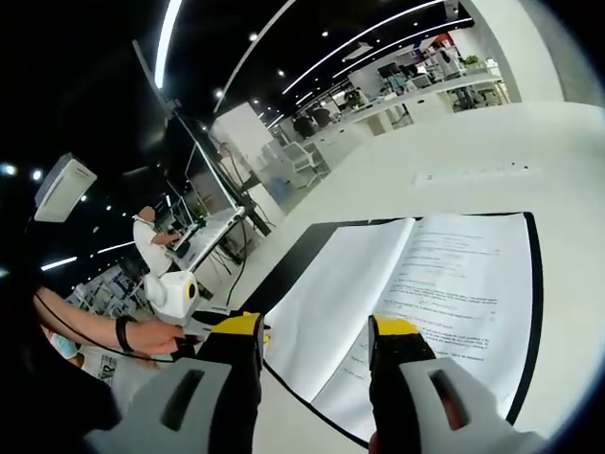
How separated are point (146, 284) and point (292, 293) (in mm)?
240

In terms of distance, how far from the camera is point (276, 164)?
382.9 cm

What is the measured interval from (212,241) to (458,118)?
0.968 m

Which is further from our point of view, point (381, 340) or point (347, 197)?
point (347, 197)

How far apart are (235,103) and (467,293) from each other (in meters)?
5.244

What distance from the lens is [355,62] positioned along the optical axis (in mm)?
3905

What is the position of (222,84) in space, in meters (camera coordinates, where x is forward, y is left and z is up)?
(3.027, 1.603, 2.795)

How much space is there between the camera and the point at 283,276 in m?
0.409

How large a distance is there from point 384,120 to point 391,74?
269.8 cm

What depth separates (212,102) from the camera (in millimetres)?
3389

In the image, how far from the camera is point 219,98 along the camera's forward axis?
132.50 inches

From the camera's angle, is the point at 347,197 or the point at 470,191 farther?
the point at 347,197

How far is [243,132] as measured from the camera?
161.32 inches

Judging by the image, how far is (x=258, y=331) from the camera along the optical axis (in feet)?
0.300

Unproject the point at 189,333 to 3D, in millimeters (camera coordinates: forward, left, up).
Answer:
(227, 164, -151)

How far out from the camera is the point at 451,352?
115mm

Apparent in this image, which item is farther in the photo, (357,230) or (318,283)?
(357,230)

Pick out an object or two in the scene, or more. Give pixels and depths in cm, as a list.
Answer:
- printed page (466, 274): 16.2 cm
